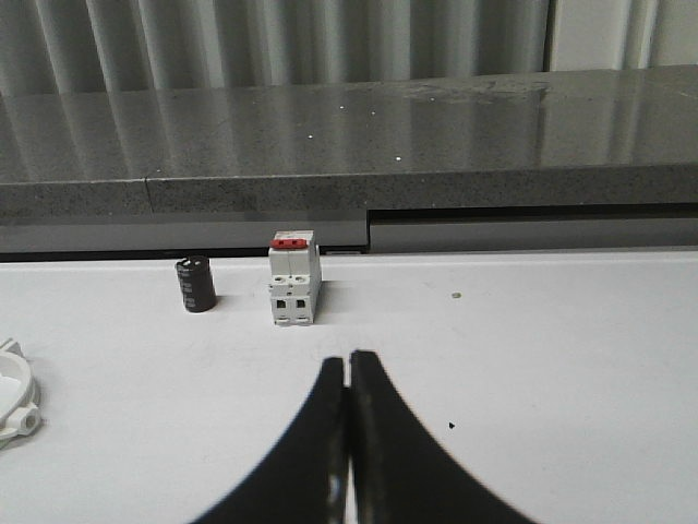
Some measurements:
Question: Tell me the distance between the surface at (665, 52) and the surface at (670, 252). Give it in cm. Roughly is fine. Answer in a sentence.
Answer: The distance is about 65 centimetres.

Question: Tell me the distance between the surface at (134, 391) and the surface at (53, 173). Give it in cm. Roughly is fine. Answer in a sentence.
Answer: The distance is about 31 centimetres.

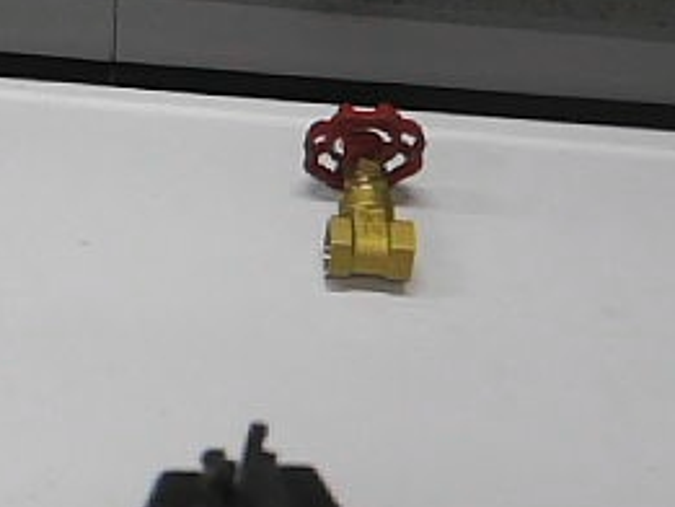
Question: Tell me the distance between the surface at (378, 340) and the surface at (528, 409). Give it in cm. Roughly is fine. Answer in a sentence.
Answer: The distance is about 6 centimetres.

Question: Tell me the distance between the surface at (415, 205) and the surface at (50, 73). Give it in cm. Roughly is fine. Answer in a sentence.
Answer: The distance is about 19 centimetres.

